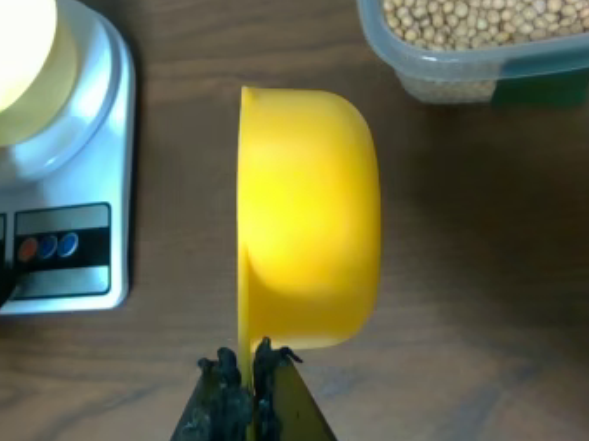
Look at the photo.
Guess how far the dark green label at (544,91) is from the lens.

About 31.0 centimetres

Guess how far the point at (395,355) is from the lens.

About 29.7 centimetres

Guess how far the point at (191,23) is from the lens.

About 38.6 centimetres

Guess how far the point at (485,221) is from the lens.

About 31.1 centimetres

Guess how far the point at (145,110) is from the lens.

About 37.0 centimetres

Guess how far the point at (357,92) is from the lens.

About 34.7 centimetres

